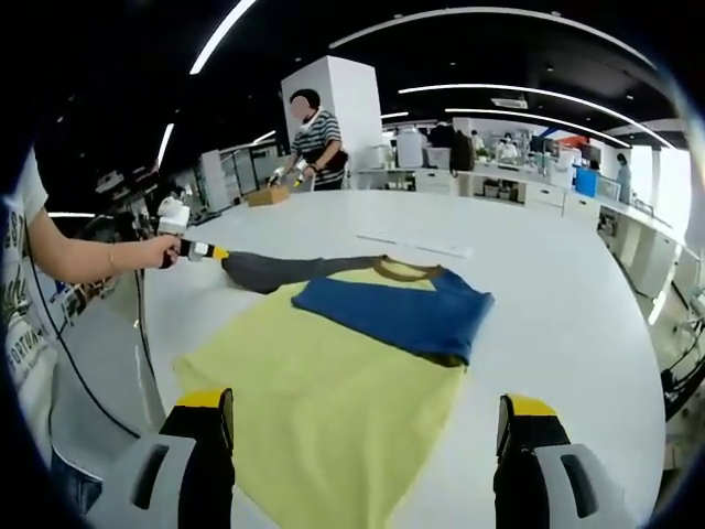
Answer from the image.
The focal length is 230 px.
For this image, determine the depth of pixel [297, 382].

24.4 centimeters

Depth estimate for the white worktop @ [552, 287], please.

32.1 centimeters

Measured from the camera, is the grey sleeve @ [292, 268] farther than the garment @ [332, 386]?

yes

If you measured straight from the white worktop @ [552, 287] to the grey sleeve @ [292, 268] with a ruler, what would you get?

52.6 centimeters

So how far away from us is pixel [347, 366] in this picture?

25.8 centimeters

Distance of pixel [197, 200] from the lens?

428.9 centimeters

camera to pixel [430, 116] distance pls

448.1 centimeters

What distance is pixel [453, 272] from the camera at?

39.5 centimeters

